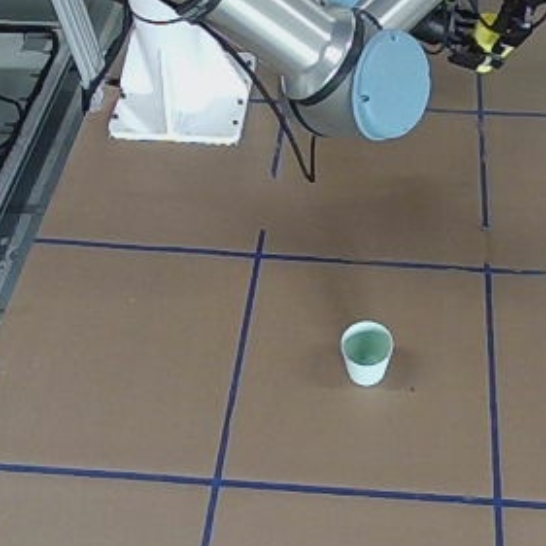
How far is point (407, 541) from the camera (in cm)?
97.9
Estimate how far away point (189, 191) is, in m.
1.34
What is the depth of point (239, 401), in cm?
109.5
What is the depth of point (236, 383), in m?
1.11
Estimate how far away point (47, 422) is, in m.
1.08
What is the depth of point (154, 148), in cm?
139.9
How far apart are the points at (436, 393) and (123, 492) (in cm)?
47.8
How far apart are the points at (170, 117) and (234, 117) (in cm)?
12.4
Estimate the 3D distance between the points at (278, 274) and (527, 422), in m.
0.47
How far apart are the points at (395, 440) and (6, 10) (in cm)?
286.3
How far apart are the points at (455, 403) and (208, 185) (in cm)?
61.8
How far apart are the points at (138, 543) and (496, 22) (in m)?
0.98
